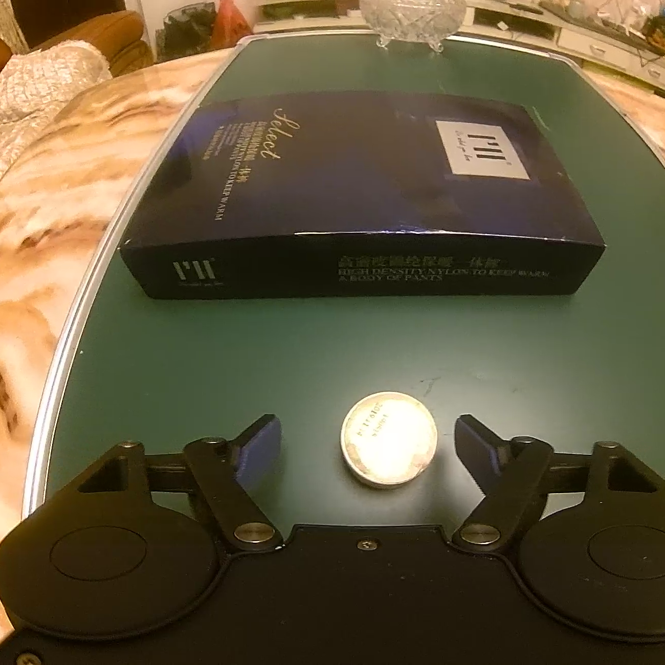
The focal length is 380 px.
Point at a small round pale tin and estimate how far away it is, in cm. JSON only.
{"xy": [389, 446], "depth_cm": 15.3}
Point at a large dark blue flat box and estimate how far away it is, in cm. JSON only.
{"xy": [358, 195], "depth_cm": 19.1}
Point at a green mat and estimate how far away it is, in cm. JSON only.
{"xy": [562, 358], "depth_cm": 20.0}
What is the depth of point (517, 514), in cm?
6.4
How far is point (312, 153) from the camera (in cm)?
21.0
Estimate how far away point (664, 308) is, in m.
0.220
